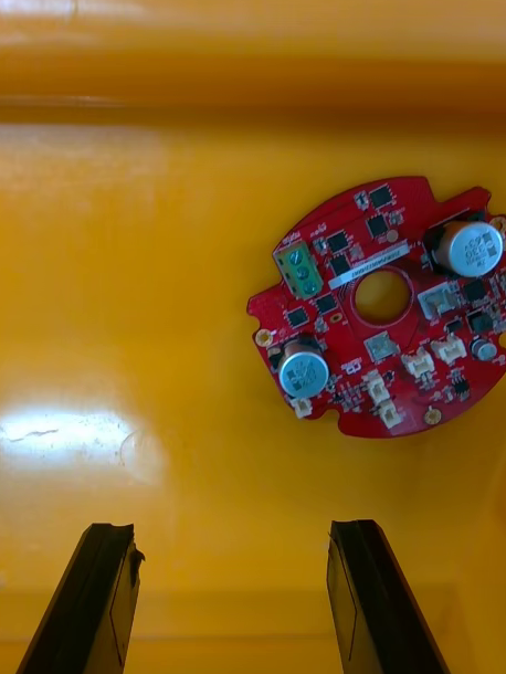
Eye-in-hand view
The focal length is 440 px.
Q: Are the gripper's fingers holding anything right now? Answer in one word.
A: No
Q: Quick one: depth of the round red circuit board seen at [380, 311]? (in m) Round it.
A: Around 0.15 metres
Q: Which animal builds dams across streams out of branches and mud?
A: Beavers build dams across streams out of branches and mud.
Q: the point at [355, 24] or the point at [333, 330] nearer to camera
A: The point at [355, 24]
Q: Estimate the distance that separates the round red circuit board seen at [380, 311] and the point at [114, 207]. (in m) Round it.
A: Around 0.10 metres
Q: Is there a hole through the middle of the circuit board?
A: Yes, there is a round hole in the middle of it.
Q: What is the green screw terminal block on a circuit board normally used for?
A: Connecting wires
